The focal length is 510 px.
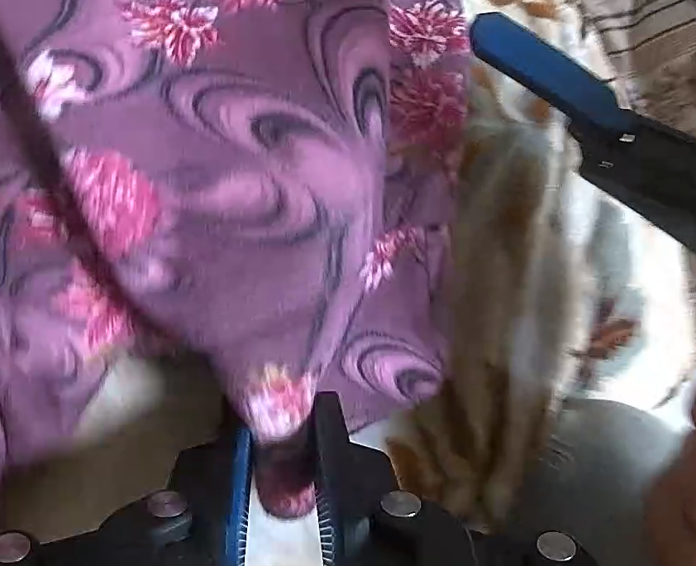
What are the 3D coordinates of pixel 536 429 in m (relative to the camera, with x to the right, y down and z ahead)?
(0.083, 0.062, 0.206)

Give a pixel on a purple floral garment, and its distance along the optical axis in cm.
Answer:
[87,145], 9.6 cm

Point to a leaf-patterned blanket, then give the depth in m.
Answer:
[525,261], 0.216 m

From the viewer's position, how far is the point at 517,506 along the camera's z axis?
197 mm

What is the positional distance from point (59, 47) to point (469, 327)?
16.8 centimetres

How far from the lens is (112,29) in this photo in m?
0.098

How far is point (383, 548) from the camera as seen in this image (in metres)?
0.075

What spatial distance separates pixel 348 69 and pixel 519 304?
134 millimetres

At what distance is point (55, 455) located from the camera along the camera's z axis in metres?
0.104

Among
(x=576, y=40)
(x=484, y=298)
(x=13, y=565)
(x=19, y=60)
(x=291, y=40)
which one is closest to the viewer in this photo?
(x=13, y=565)

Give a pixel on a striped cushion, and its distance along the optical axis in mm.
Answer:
(677, 34), 381 mm

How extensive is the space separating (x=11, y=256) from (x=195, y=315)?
45 millimetres

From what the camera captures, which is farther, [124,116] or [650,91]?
[650,91]

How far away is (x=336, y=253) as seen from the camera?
112 millimetres

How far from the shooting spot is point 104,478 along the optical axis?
0.363ft

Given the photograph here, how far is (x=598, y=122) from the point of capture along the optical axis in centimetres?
14.4

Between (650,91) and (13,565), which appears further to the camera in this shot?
(650,91)

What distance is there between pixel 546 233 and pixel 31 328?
0.210 m

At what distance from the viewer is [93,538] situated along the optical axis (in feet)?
0.222

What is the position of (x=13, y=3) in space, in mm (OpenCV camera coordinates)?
(-76, -68, 88)
